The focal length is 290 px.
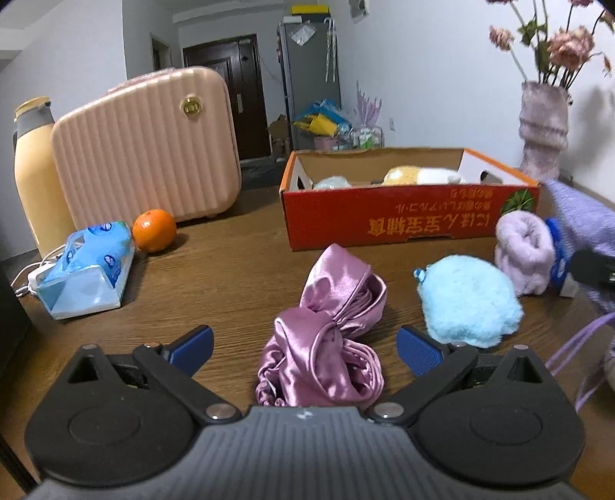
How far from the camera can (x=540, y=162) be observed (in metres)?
0.47

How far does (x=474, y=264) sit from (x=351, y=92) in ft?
8.55

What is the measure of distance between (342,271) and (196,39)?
4899mm

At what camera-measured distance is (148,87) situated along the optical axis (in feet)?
0.99

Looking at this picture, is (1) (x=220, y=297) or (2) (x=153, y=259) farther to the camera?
(2) (x=153, y=259)

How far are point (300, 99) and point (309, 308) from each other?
2.91 m

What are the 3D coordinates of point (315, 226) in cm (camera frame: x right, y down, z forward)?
(1.0, -3.2, 30.1)

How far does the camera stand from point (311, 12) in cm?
219.1

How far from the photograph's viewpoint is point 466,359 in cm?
8.1

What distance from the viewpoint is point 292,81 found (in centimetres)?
249.5

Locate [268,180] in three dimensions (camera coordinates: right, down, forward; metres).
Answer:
(-0.156, -0.320, 1.178)

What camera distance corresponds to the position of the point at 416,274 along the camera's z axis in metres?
0.21

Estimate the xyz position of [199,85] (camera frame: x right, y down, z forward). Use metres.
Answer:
(-0.143, -0.231, 0.318)

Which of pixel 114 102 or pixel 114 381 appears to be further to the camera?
pixel 114 102

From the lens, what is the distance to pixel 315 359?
0.13m

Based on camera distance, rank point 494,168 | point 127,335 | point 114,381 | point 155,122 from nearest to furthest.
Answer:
point 114,381, point 127,335, point 155,122, point 494,168

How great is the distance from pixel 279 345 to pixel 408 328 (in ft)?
0.23

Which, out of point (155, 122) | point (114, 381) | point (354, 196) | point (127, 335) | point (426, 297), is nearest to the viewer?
point (114, 381)

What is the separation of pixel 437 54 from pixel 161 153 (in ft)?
4.40

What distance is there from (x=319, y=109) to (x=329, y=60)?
2.203 feet

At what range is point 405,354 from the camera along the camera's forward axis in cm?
12.7

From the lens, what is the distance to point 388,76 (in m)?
1.56

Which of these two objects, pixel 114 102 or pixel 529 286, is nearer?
pixel 529 286
